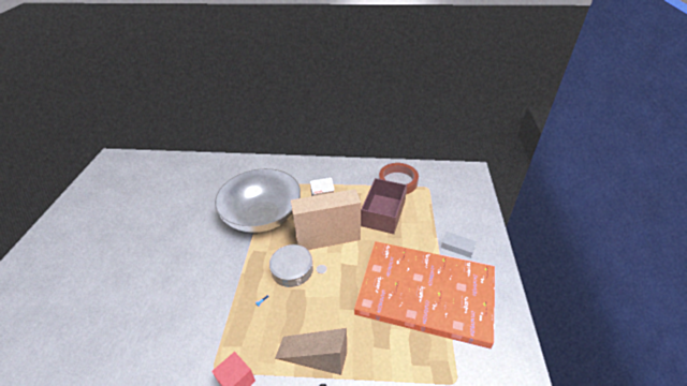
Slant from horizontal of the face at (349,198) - 2 degrees
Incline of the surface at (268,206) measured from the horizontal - 1 degree
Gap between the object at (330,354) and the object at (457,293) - 0.070 metres
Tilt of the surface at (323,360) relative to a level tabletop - 90 degrees
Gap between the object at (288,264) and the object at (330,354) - 0.099 metres
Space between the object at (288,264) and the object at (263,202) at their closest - 0.052 metres
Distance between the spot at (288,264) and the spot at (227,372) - 0.223 metres
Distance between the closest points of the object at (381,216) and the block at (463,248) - 0.102 metres
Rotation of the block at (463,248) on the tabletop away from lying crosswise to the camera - 27 degrees
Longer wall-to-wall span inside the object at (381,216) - 0.107 metres
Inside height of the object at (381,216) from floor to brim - 0.051 metres
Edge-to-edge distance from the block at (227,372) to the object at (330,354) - 0.044 metres
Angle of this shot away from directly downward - 48 degrees
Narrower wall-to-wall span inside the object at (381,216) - 0.073 metres
